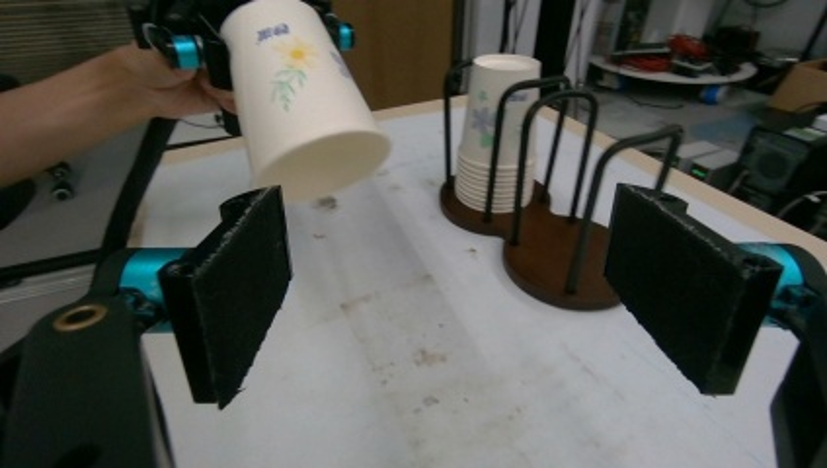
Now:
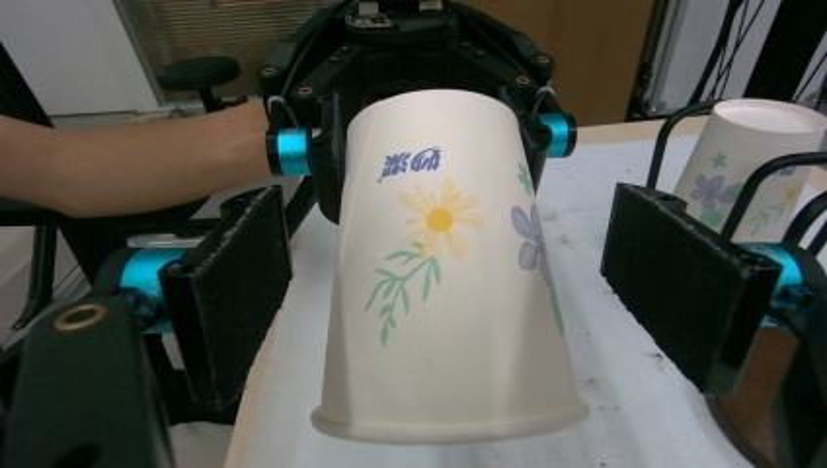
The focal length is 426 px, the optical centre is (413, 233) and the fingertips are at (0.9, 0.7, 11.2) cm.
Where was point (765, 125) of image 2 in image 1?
[503, 67]
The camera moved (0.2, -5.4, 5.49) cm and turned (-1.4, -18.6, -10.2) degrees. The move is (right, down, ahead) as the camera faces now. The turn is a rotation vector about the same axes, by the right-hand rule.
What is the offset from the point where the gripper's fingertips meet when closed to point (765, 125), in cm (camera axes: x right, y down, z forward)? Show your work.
Same point in image 1: (503, 67)
Lens distortion: small
Corrected for the turn = (503, 67) rotated by (1.4, 18.6, 10.2) degrees = (701, 64)
Disparity in x = 701 - 765 = -64 px
Pixels from centre = 701 - 413 = 288 px
Depth = (focal length * move right - pixels from centre * move ahead) / disparity = (426 * 0.2 - 288 * 5.49) / (-64) = (85.2 - 1581.12) / (-64) = -1495.92 / (-64) = 23.4 cm
Right of the camera ≈ 19.6 cm
Down from the camera ≈ -6.0 cm
Offset = (right, down, depth) - fingertips = (19.6, -6.0, 23.4) - (0.9, 0.7, 11.2) = (18.7, -6.7, 12.2) cm
Between the fingers? no
